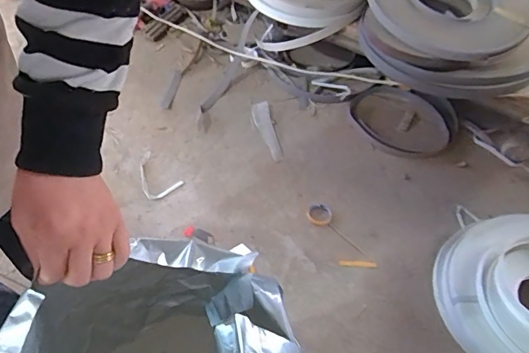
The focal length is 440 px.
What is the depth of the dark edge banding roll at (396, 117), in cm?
115.6
